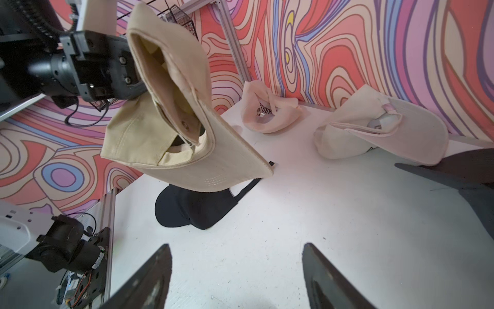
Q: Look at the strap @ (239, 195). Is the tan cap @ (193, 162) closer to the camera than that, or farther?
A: closer
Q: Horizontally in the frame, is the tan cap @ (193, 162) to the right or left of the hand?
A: left
